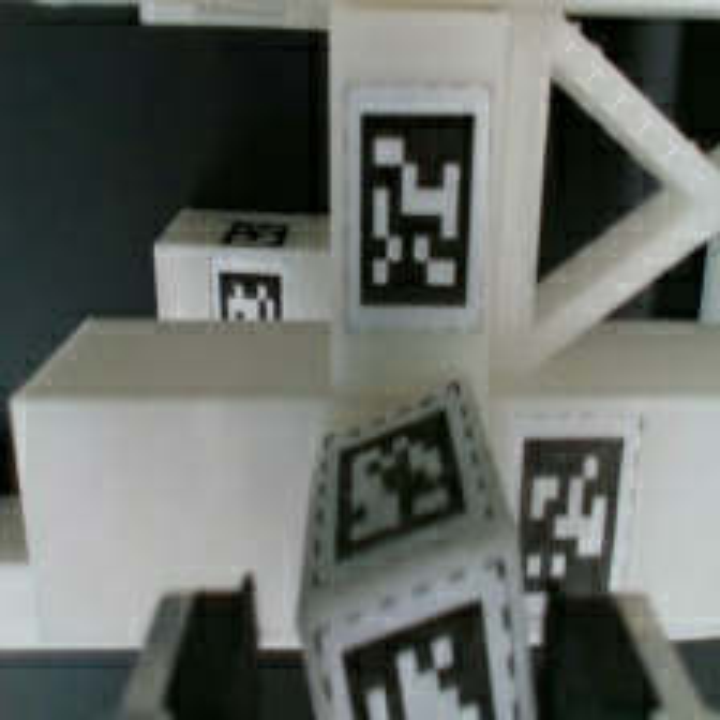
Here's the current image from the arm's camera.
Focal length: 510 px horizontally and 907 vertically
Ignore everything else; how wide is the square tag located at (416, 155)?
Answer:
~1.0 in.
